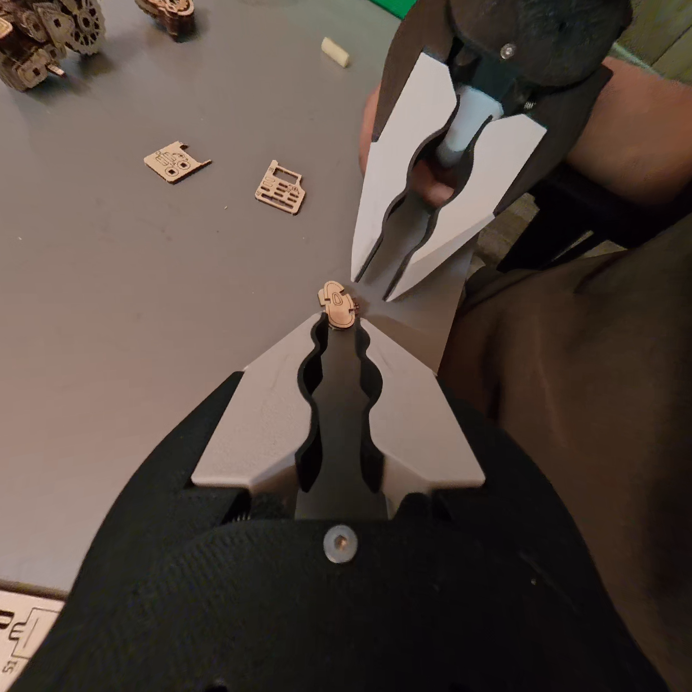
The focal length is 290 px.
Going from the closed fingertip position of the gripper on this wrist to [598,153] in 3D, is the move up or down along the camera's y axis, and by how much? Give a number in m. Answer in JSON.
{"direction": "up", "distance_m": 0.145}

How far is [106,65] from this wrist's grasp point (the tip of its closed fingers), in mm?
236

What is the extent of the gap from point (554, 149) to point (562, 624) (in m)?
0.169

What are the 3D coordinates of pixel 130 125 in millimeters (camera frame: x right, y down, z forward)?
(-135, -138, 182)

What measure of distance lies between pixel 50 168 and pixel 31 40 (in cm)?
7.2

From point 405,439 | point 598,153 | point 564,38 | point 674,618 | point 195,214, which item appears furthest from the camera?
point 598,153

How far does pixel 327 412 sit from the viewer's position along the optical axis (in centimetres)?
15.6

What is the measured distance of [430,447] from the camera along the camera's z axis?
0.072 metres

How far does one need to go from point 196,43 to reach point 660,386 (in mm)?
374

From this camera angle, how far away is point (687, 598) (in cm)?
9.7

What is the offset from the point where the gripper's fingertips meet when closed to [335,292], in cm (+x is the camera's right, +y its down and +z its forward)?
(-0.6, -1.5, 0.8)

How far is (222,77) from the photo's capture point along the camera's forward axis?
218 millimetres

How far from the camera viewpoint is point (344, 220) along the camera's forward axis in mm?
204

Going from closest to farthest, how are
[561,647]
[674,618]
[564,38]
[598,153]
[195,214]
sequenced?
[561,647]
[674,618]
[564,38]
[195,214]
[598,153]

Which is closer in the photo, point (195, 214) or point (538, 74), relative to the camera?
point (538, 74)

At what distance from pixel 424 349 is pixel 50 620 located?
0.655 feet

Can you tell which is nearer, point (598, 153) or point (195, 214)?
point (195, 214)

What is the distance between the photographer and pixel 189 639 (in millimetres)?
40

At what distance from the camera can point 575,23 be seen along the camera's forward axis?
0.120 m

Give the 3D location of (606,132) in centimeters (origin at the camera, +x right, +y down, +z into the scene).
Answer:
(20.6, -16.9, 22.9)

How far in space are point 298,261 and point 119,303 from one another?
0.319 ft

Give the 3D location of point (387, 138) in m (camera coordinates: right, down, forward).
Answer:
(0.019, -0.096, 0.135)

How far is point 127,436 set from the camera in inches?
5.07

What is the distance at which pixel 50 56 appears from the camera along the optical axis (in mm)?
168

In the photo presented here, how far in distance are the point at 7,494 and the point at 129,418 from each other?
4.5 cm

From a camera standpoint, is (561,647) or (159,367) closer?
(561,647)

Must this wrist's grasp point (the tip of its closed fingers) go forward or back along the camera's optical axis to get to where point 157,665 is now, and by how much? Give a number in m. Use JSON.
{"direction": "back", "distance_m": 0.115}
